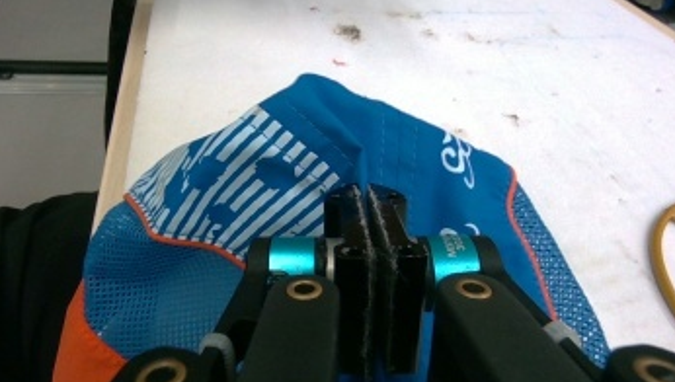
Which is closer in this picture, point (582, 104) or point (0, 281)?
point (0, 281)

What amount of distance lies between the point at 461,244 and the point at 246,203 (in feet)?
0.280

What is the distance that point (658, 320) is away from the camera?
204 millimetres

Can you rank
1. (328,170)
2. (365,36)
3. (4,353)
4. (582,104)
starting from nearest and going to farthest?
1. (328,170)
2. (4,353)
3. (582,104)
4. (365,36)

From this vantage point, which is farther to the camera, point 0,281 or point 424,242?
point 0,281

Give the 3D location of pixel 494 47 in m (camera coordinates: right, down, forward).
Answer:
(0.139, -0.128, 0.385)

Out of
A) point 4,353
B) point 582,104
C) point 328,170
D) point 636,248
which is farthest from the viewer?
point 582,104

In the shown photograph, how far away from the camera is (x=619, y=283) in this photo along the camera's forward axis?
21.6 cm

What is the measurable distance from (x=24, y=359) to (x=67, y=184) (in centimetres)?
86.0

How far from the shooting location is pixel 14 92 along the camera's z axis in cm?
120.8

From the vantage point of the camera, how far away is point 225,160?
0.150 metres

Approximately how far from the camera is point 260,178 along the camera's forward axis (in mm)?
152

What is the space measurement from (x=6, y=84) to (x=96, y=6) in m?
0.562

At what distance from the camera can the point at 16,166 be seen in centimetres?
101.9

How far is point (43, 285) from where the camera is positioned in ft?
0.976

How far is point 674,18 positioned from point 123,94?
2926mm

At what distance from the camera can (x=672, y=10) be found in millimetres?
2401

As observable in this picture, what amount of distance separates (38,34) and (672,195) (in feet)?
5.905

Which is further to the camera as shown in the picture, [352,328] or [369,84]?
[369,84]

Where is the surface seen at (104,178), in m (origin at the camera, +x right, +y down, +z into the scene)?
(-0.129, -0.007, 0.227)

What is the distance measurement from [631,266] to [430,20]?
11.10 inches

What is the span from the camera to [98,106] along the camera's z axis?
3.982 feet

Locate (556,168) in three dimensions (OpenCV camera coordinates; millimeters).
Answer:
(139, -14, 275)
